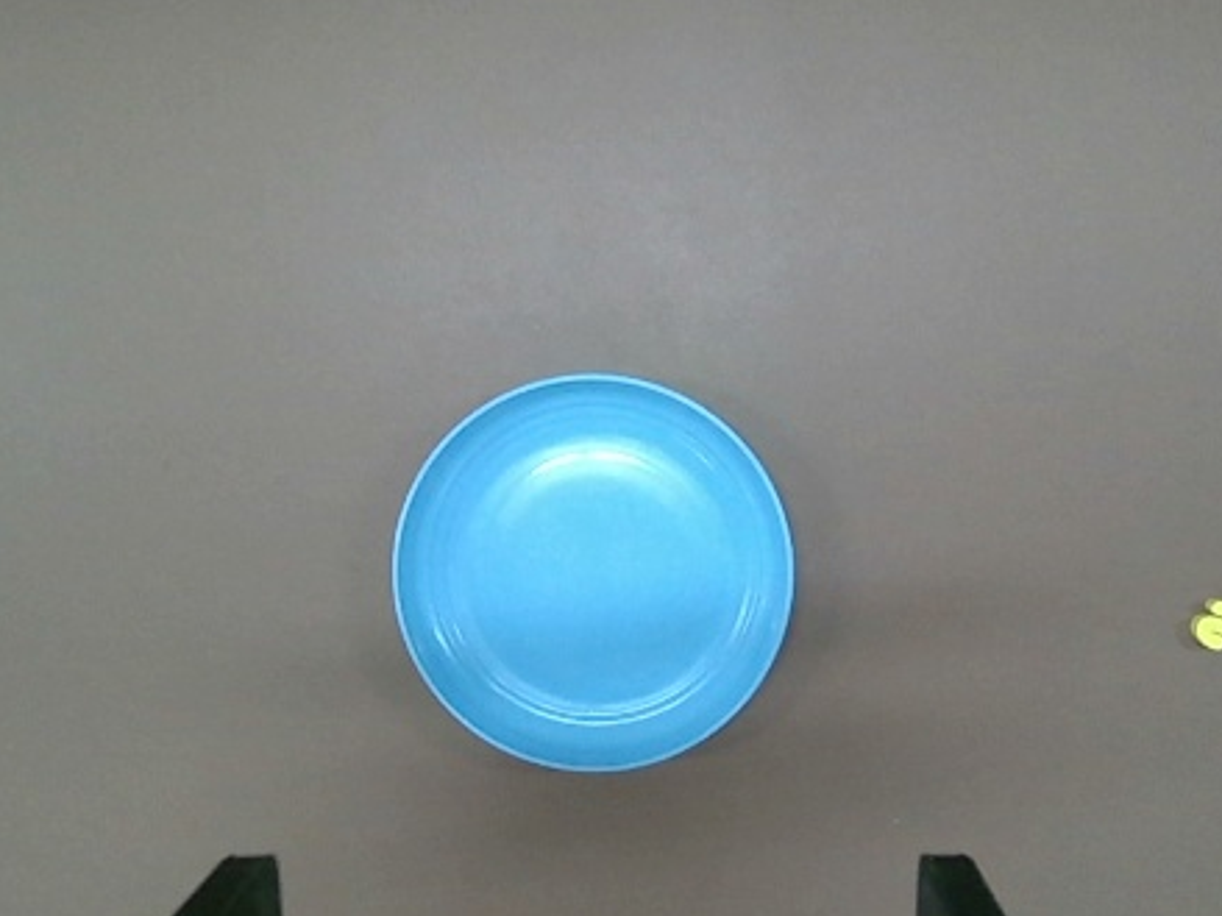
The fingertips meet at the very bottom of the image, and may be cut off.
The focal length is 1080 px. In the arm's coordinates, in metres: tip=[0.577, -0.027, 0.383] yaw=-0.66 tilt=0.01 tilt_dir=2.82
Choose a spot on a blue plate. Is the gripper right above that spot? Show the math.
Blue plate: at (591, 572)
Spot straight below the gripper: (659, 525)
Offset right in the picture: about -0.035 m
Offset up in the picture: about -0.023 m
Picture right, in the arm's axes = (cos(yaw), sin(yaw)) = (cos(-0.66), sin(-0.66)) = (0.790, -0.613)
Picture up, in the arm's axes = (-sin(yaw), cos(yaw)) = (0.613, 0.790)
Move = offset right * picture right + offset up * picture up = -0.035 * (0.790, -0.613) + (-0.023) * (0.613, 0.790) = (-0.042, 0.003) m
New position = tip + move = (0.577, -0.027) + (-0.042, 0.003) = (0.535, -0.024) m
Length of the move = sqrt((-0.042)^2 + 0.003^2) = 0.042 m
Lined up (within 0.02 m)? 0.042 >= 0.02, so no
